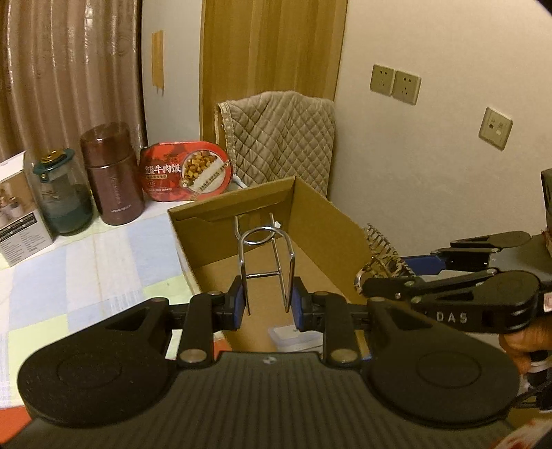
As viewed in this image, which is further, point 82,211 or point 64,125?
point 64,125

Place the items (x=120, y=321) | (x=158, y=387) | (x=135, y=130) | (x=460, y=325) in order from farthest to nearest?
(x=135, y=130) → (x=460, y=325) → (x=120, y=321) → (x=158, y=387)

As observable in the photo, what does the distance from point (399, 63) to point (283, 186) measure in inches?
23.15

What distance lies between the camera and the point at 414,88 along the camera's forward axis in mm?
597

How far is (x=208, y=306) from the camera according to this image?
93mm

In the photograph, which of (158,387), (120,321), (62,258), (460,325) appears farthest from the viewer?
(62,258)

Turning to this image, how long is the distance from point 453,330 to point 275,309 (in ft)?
1.069

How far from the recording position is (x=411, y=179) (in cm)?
71.9

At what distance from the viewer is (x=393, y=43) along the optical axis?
1.900 feet

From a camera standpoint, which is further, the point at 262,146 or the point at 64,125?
the point at 64,125

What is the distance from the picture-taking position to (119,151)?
0.411m

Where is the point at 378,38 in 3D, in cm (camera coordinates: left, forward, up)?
(-33.9, 60.9, 57.2)

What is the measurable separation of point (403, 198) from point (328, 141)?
31.2 cm

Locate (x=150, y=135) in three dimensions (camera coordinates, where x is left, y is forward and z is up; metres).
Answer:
(0.606, 1.162, 0.431)

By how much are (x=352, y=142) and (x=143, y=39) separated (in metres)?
1.042

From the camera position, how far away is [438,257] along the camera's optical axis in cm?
19.0

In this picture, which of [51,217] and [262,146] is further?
[262,146]

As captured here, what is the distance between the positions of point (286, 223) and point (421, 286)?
1.104 ft

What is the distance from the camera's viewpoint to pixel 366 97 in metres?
0.742

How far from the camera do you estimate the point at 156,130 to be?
1017 millimetres

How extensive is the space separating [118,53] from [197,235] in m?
1.221

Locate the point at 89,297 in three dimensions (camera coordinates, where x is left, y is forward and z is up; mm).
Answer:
(298, 336, -126)

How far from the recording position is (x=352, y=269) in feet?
1.183
